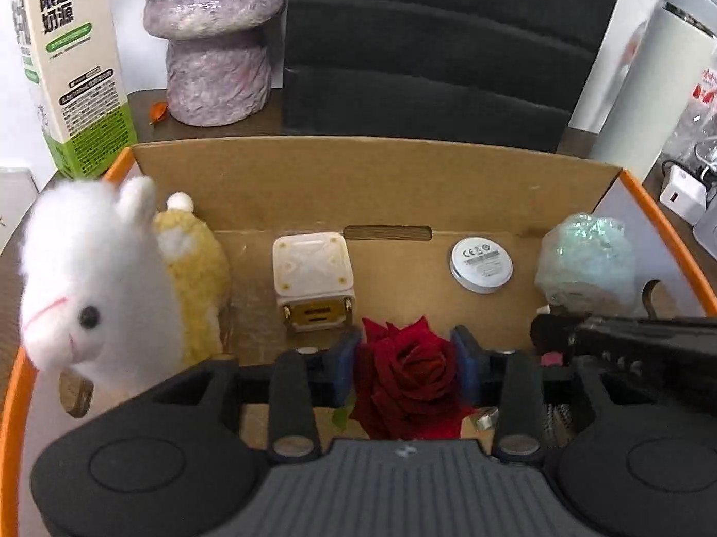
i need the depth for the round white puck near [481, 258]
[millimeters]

It's roughly 238 millimeters from the lens.

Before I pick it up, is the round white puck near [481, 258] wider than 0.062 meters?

No.

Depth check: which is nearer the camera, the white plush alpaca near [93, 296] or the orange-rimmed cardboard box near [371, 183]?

It looks like the white plush alpaca is nearer.

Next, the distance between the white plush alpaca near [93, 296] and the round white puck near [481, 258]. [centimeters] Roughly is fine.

roughly 21 centimeters

